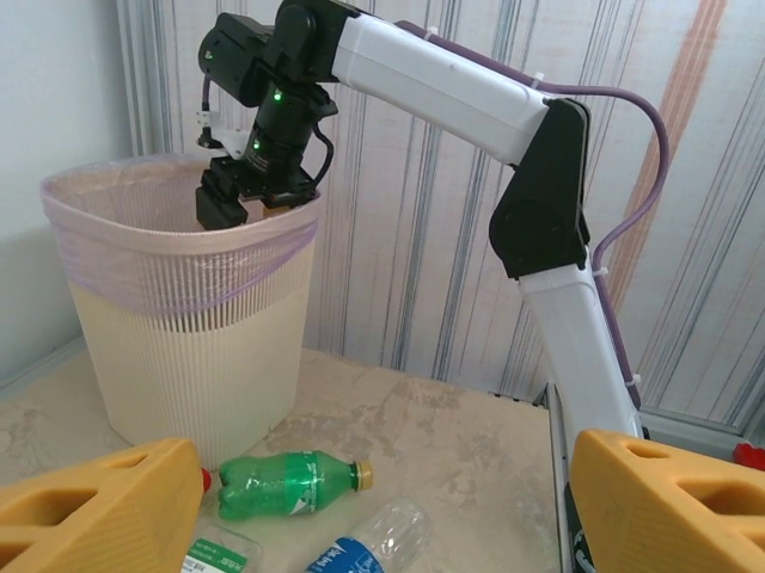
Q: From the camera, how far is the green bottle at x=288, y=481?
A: 47.3 cm
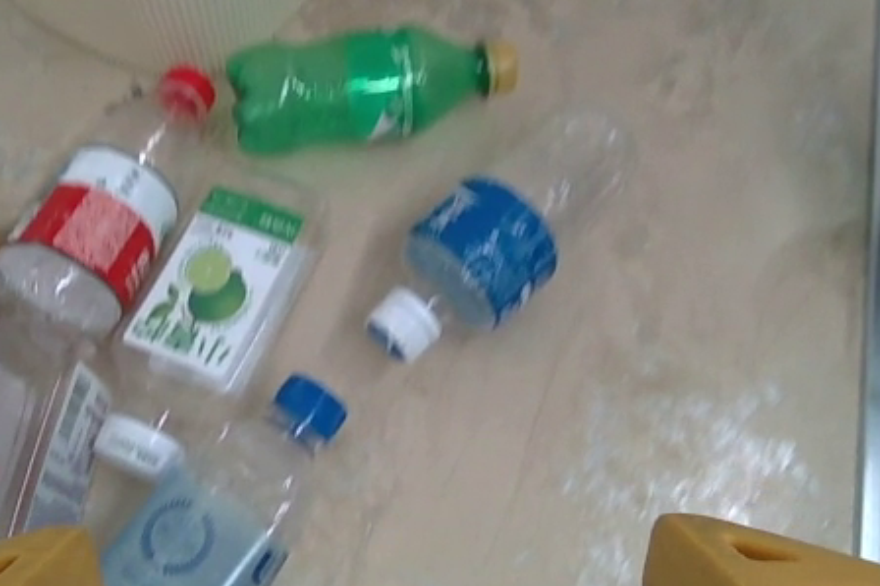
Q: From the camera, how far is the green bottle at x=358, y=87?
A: 40.8 cm
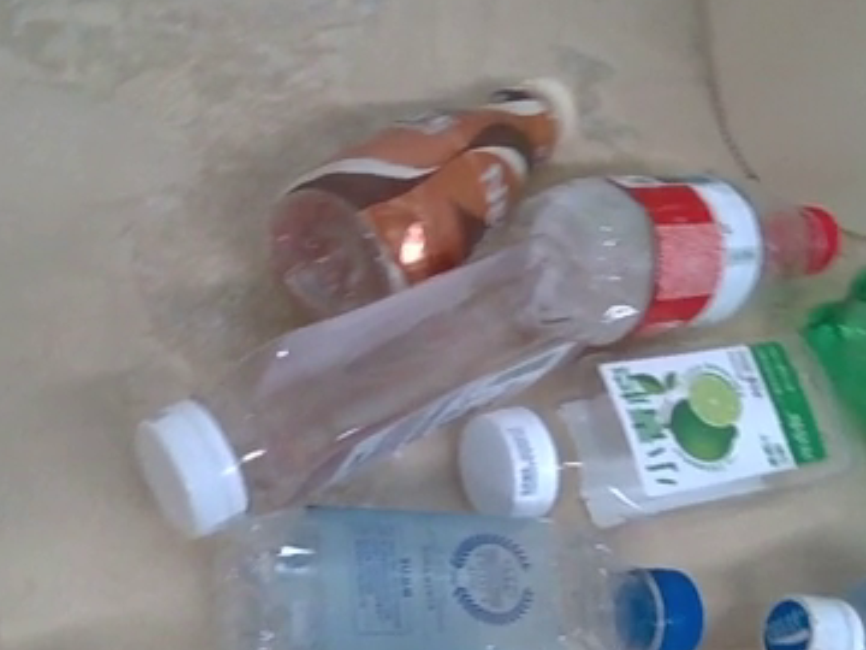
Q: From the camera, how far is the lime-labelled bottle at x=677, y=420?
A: 34.6 cm
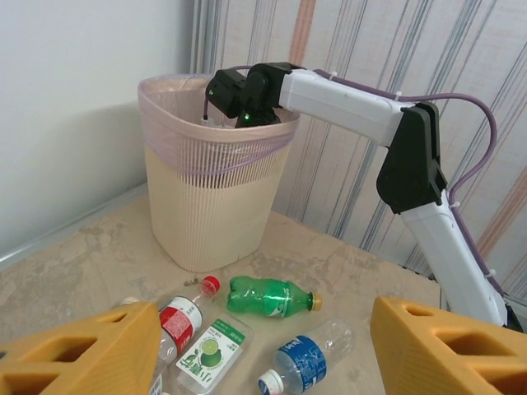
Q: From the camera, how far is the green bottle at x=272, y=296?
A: 52.6 cm
